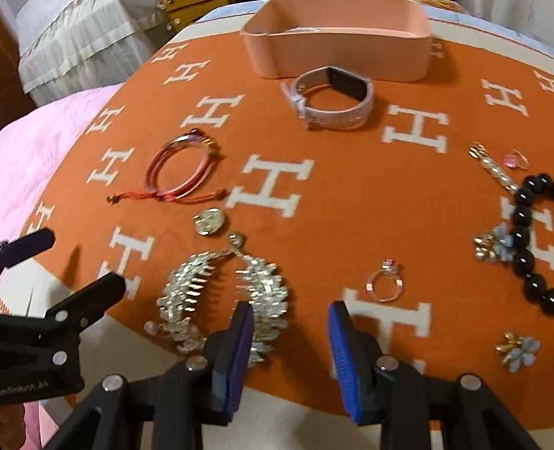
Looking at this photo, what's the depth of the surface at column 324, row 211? 164 millimetres
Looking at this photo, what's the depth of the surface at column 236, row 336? 91 millimetres
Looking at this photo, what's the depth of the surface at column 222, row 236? 171 millimetres
